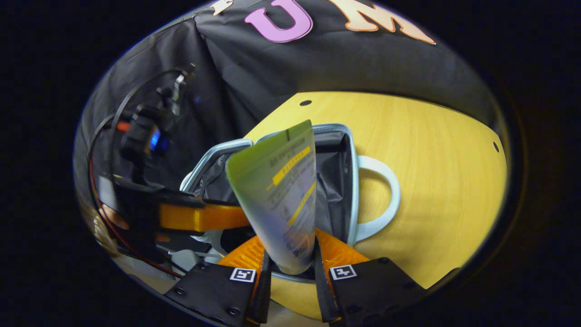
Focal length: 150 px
please estimate depth for the case near (350, 190)
Reply in plain English. -> About 21.7 cm from the camera.
Would the spot at (318, 84) be farther from the viewpoint than the spot at (347, 107)? -> Yes
The spot at (386, 164) is less than 40 cm from camera, true? -> Yes
Distance from the case near (350, 190) to the spot at (318, 84)? Reply in plain English. -> Roughly 53.7 cm in a straight line.
Give me the range from the camera to the spot at (370, 77). Reply in plain English. -> It's roughly 37.5 cm from the lens.
Guess how far the spot at (196, 87) is from the lens. Reply in plain English. -> Roughly 53.7 cm.
Looking at this photo, what's the depth of the spot at (174, 142)? Reply in plain English. -> Roughly 58.2 cm from the viewpoint.
How far away from the viewer does the spot at (179, 131) sit? Reply in plain English. -> About 58.4 cm from the camera.
